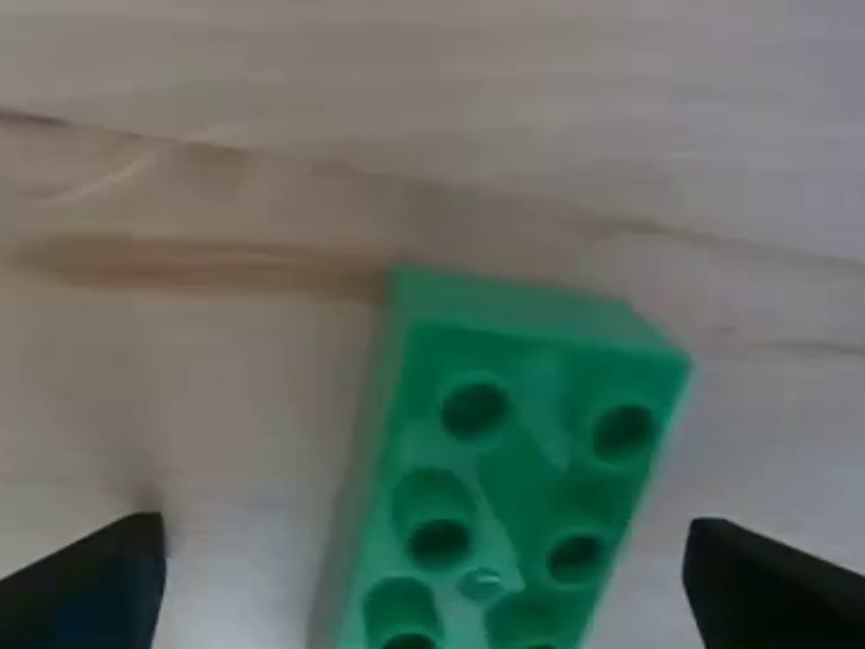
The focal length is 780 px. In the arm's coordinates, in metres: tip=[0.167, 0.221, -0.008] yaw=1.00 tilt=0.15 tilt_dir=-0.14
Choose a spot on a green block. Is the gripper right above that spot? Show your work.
Green block: pixel (503, 554)
Going straight down, the gripper lands at: (431, 539)
Gap right in the image ≈ 0.005 m
Gap up in the image ≈ 0.011 m
Image right, in the arm's axes = (cos(yaw), sin(yaw)) = (cos(1.00), sin(1.00)) = (0.540, 0.841)
Image up, in the arm's axes = (-sin(yaw), cos(yaw)) = (-0.841, 0.540)
Move = gap right × image right + gap up × image up = 0.005 × (0.540, 0.841) + 0.011 × (-0.841, 0.540) = (-0.007, 0.010) m
New position = tip + move = (0.167, 0.221) + (-0.007, 0.010) = (0.160, 0.231) m
Distance to move = √((-0.007)² + 0.010²) = 0.012 m
Lined up (within 0.02 m)? 0.012 < 0.02, so yes
